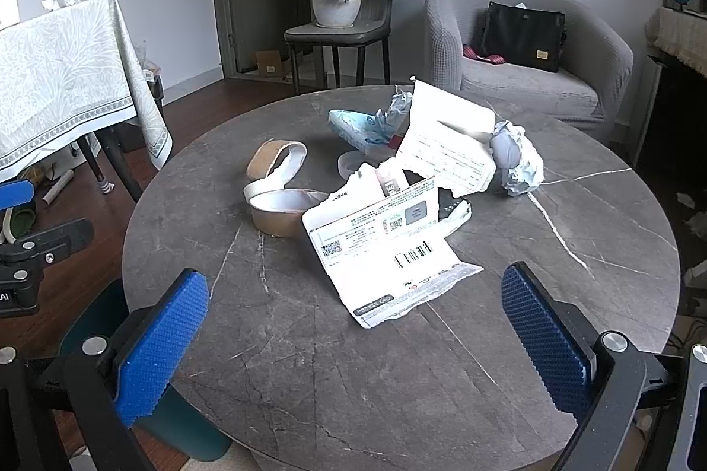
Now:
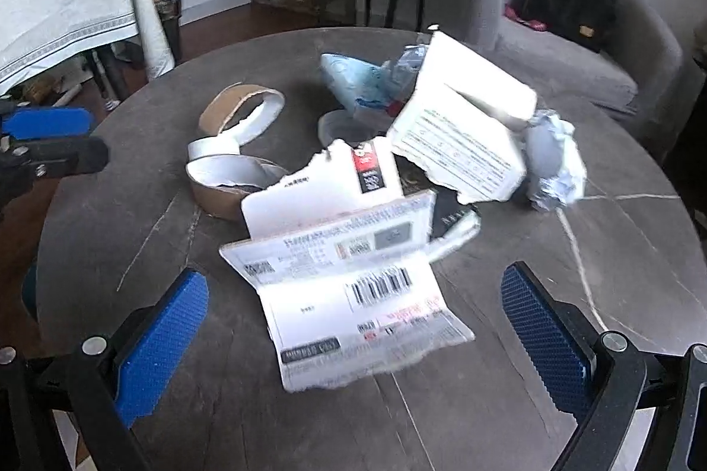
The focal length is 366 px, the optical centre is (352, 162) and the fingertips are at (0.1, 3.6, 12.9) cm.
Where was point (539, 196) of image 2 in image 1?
[510, 183]
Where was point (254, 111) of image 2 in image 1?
[285, 160]
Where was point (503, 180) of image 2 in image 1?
[482, 176]
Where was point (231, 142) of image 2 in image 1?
[277, 182]
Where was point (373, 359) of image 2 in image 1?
[420, 296]
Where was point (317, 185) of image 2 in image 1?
[354, 196]
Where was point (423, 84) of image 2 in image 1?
[414, 119]
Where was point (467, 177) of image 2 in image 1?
[455, 178]
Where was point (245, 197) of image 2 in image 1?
[304, 212]
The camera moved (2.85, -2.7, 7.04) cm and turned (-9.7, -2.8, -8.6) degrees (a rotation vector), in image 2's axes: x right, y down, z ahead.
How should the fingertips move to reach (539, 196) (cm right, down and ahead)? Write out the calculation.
In image 1: (510, 183)
Lens distortion: large, but it mostly cancels out here
Corrected for the turn = (510, 183) rotated by (9.7, 2.8, 8.6) degrees = (531, 146)
Disparity in y = 146 − 196 = -50 px
Pixels from centre = 146 − 162 = -16 px
Depth = (focal length × move down − pixels from centre × move ahead) ÷ disparity = (366 × (-2.7) − (-16) × 7.04) ÷ (-50) = (-988.2 − (-112.64)) ÷ (-50) = -875.56 ÷ (-50) = 17.5 cm
Right of the camera ≈ 9.9 cm
Down from the camera ≈ 1.8 cm
From the fingertips = (right, down, depth) − fingertips = (9.9, 1.8, 17.5) − (0.1, 3.6, 12.9) = (9.8, -1.8, 4.6) cm
If I closed now, would that point be between the fingertips? no
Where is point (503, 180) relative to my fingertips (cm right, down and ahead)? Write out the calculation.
In image 1: (482, 176)
Lens distortion: small
Corrected for the turn = (482, 176) rotated by (9.7, 2.8, 8.6) degrees = (504, 135)
Disparity in y = 135 − 180 = -45 px
Pixels from centre = 135 − 162 = -27 px
Depth = (focal length × move down − pixels from centre × move ahead) ÷ disparity = (366 × (-2.7) − (-27) × 7.04) ÷ (-45) = (-988.2 − (-190.08)) ÷ (-45) = -798.12 ÷ (-45) = 17.7 cm
Right of the camera ≈ 7.8 cm
Down from the camera ≈ 0.9 cm
From the fingertips = (right, down, depth) − fingertips = (7.8, 0.9, 17.7) − (0.1, 3.6, 12.9) = (7.7, -2.7, 4.8) cm
If I closed now, would that point be between the fingertips? no
